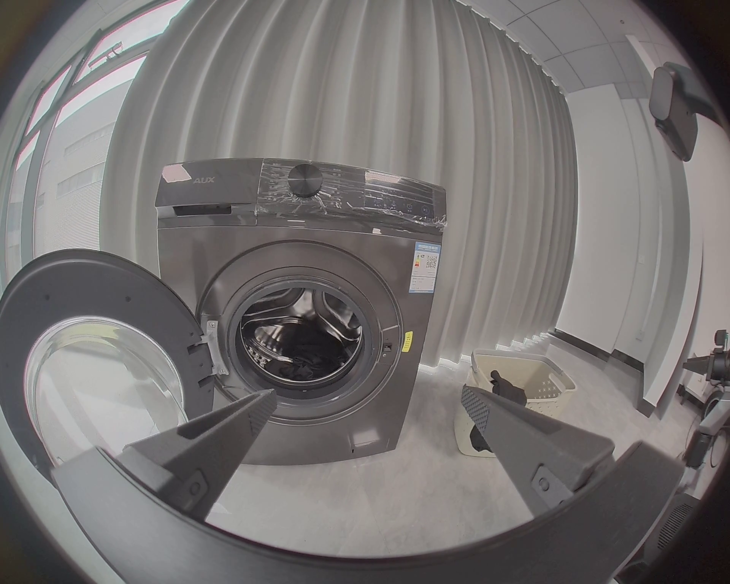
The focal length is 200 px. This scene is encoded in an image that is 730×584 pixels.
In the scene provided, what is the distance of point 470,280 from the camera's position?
1035 millimetres

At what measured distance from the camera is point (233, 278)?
0.325 metres

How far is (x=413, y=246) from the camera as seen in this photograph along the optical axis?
0.393 meters

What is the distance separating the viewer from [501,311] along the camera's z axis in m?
1.198

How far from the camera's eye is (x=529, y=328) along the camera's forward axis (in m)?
1.427

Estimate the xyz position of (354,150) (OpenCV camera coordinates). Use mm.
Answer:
(-41, -584, 707)

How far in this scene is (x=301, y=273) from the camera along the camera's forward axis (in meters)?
0.360

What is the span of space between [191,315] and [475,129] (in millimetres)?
1388

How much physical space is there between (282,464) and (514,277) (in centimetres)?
156.6

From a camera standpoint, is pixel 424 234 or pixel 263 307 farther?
pixel 263 307

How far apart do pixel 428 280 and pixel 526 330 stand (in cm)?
163.6

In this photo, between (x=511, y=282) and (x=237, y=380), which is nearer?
(x=237, y=380)

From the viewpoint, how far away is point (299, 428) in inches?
17.72

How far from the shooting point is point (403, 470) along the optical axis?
0.513 metres

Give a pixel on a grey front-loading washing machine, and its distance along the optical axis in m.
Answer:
(300, 251), 0.345 m

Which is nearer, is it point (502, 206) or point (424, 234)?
point (424, 234)

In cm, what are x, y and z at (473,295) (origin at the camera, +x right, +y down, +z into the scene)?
(62.6, 2.3, 105.1)

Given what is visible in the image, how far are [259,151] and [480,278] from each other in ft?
3.978
